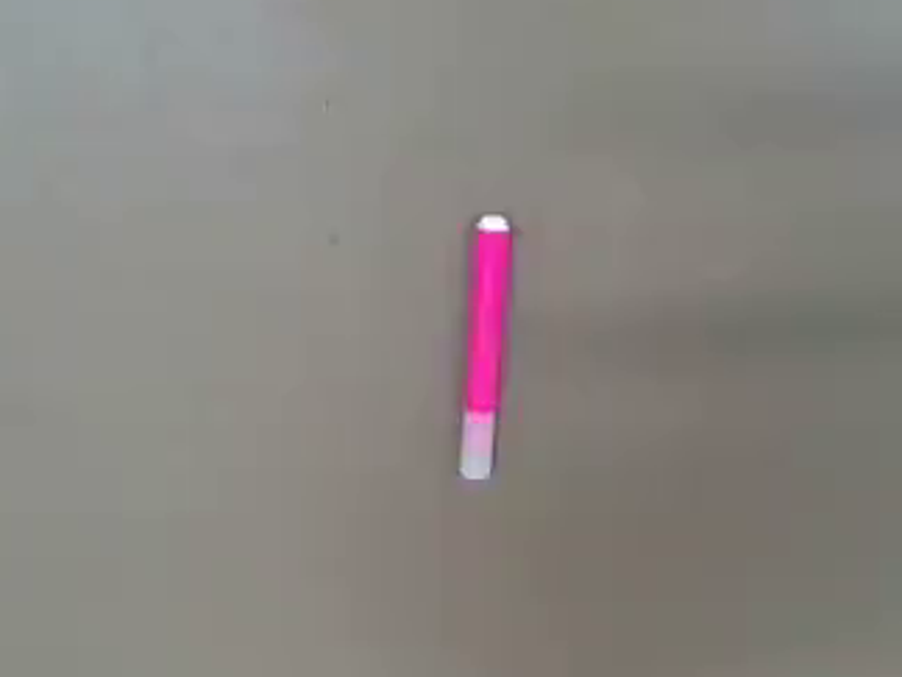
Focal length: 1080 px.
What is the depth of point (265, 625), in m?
0.586
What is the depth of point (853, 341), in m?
0.545
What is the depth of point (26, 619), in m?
0.582
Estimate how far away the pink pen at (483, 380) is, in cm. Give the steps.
Actual size ≈ 13.4 cm
Endpoints: (478, 481), (493, 216)
Size in pixels = √((493 - 478)² + (481 - 216)²) = 265 px
Distance from the camera = focal length · actual size / size in pixels = 1080 · 13.4 / 265 = 54.6 cm
